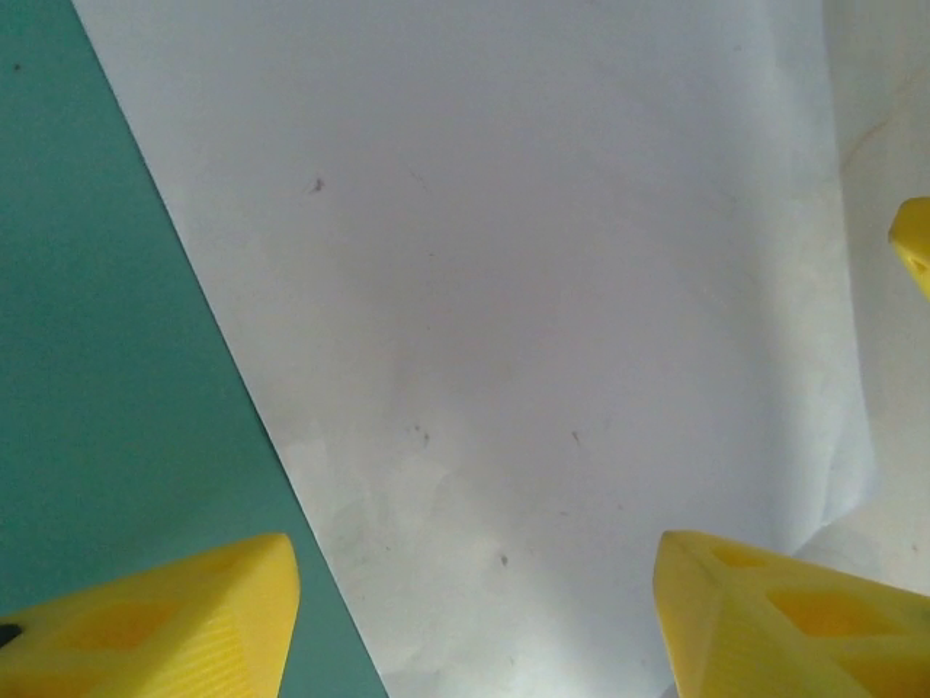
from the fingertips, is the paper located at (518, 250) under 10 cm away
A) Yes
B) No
A
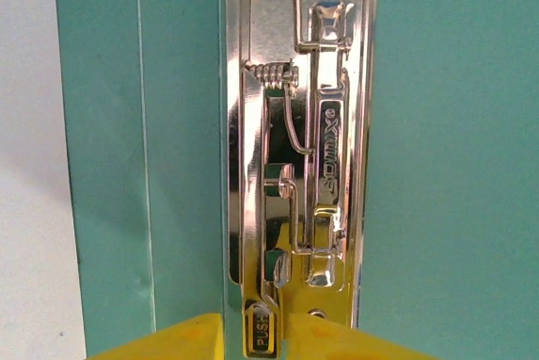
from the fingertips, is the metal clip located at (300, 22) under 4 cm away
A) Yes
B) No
B
